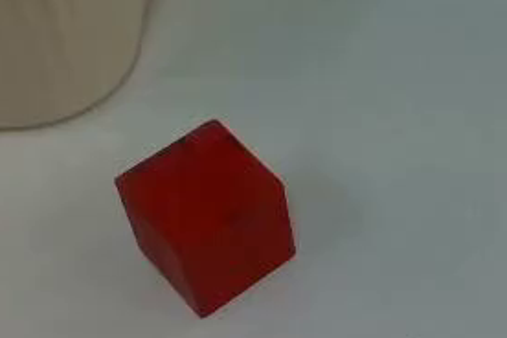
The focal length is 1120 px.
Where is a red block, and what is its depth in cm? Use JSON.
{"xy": [202, 202], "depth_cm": 42.5}
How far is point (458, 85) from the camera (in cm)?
52.9
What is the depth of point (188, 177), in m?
0.433
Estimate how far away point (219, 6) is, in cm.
57.6
